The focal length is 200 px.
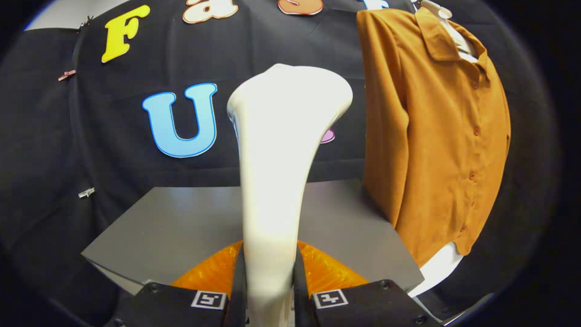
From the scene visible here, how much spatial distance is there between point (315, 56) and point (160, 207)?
2.609ft

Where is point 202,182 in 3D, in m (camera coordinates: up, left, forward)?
(-0.093, 0.375, 0.794)

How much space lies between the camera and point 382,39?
0.224m

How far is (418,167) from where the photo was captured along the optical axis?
0.262 meters

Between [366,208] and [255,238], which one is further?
[366,208]

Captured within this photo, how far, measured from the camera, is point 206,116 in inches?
27.75

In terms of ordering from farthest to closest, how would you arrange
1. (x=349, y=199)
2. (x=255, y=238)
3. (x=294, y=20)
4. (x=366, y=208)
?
(x=294, y=20) > (x=349, y=199) > (x=366, y=208) > (x=255, y=238)

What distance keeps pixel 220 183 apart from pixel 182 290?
792mm

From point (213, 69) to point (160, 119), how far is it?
319mm

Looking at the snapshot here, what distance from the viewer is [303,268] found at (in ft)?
0.320

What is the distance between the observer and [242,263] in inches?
4.09

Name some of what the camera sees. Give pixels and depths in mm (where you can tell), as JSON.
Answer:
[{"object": "black cloth wall", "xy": [33, 134]}, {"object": "grey table", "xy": [168, 232], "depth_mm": 287}, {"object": "orange-brown shirt", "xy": [436, 134], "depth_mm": 253}, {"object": "white hanger", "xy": [444, 15]}, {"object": "white garment steamer", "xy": [275, 177], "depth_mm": 123}]

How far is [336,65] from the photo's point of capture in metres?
0.717

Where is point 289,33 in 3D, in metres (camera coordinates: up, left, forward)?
(0.596, -0.012, 0.643)

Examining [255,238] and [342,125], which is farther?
[342,125]

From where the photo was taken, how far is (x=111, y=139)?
2.124ft

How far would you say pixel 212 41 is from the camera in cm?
60.2

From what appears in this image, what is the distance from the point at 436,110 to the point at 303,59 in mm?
611
